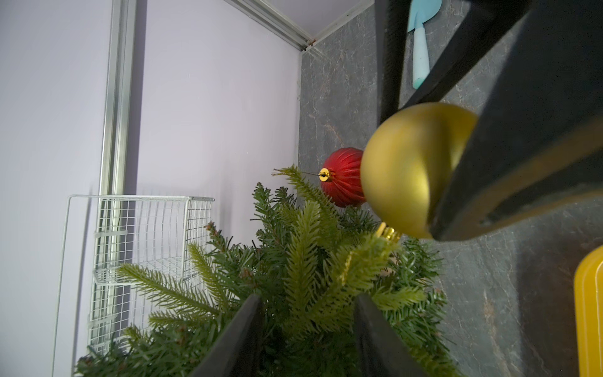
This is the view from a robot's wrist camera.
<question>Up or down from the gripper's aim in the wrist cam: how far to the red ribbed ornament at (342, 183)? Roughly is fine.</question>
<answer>3 mm up</answer>
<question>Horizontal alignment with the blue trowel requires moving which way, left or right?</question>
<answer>right</answer>
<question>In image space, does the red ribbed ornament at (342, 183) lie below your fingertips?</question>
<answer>no</answer>
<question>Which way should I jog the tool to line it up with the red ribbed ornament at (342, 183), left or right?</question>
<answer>right</answer>
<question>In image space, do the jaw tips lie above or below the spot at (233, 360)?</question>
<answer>above</answer>
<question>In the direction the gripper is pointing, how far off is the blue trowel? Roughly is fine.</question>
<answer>~352 mm</answer>
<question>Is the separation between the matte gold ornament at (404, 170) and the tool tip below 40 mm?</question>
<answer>no</answer>
